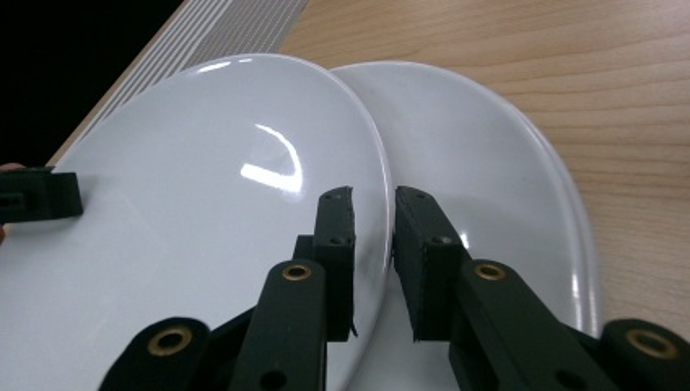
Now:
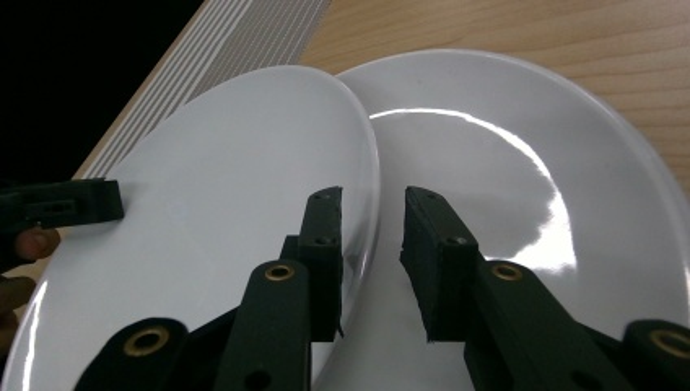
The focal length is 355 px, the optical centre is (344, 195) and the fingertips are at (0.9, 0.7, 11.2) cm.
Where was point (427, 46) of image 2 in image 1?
[387, 56]
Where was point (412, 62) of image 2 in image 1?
[366, 72]
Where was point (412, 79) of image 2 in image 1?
[366, 88]
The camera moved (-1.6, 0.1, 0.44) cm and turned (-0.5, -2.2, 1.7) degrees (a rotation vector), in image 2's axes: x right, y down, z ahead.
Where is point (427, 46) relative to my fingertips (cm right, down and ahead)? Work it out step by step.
In image 1: (387, 56)
Lens distortion: small
With the camera's turn undone = (387, 56) rotated by (0.5, 2.2, -1.7) degrees = (397, 50)
Disparity in x = 397 - 427 = -30 px
Pixels from centre = 397 - 344 = 53 px
Depth = (focal length * move right - pixels from centre * move ahead) / disparity = (355 * (-1.6) - 53 * 0.44) / (-30) = (-568 - 23.32) / (-30) = -591.32 / (-30) = 19.7 cm
Right of the camera = (x - centre x) * depth / focal length = (427 - 344) * 19.7 / 355 = 4.6 cm
Down from the camera = (y - centre y) * depth / focal length = (46 - 195) * 19.7 / 355 = -8.3 cm
Offset = (right, down, depth) - fingertips = (4.6, -8.3, 19.7) - (0.9, 0.7, 11.2) = (3.7, -9.0, 8.5) cm
Would closing now pinch that exact spot? no
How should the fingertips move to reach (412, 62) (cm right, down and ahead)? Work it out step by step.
In image 1: (366, 72)
Lens distortion: small
With the camera's turn undone = (366, 72) rotated by (0.5, 2.2, -1.7) degrees = (376, 67)
Disparity in x = 376 - 412 = -36 px
Pixels from centre = 376 - 344 = 32 px
Depth = (focal length * move right - pixels from centre * move ahead) / disparity = (355 * (-1.6) - 32 * 0.44) / (-36) = (-568 - 14.08) / (-36) = -582.08 / (-36) = 16.2 cm
Right of the camera = (x - centre x) * depth / focal length = (412 - 344) * 16.2 / 355 = 3.1 cm
Down from the camera = (y - centre y) * depth / focal length = (62 - 195) * 16.2 / 355 = -6.1 cm
Offset = (right, down, depth) - fingertips = (3.1, -6.1, 16.2) - (0.9, 0.7, 11.2) = (2.2, -6.8, 5.0) cm
Would closing now pinch that exact spot? no
